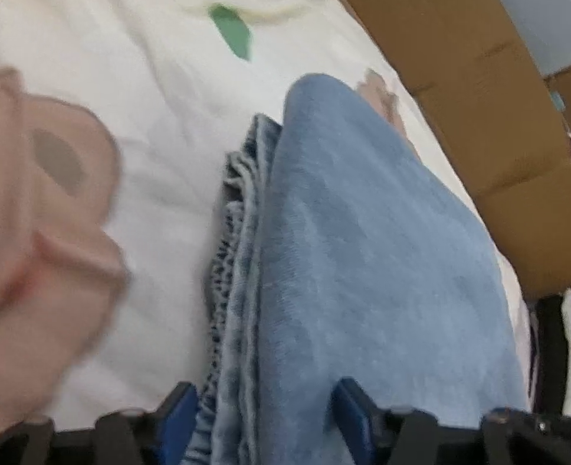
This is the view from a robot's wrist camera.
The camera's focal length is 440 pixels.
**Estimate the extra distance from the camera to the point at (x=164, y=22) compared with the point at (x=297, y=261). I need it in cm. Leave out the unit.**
8.7

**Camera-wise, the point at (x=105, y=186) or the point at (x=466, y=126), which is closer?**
point at (x=105, y=186)

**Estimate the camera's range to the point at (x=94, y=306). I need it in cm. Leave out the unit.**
15.0

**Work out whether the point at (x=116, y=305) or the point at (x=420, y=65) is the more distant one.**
point at (x=420, y=65)

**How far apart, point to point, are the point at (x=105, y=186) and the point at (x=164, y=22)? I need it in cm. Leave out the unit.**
13.3

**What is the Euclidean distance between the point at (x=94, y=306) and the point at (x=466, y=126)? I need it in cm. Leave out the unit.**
65.8

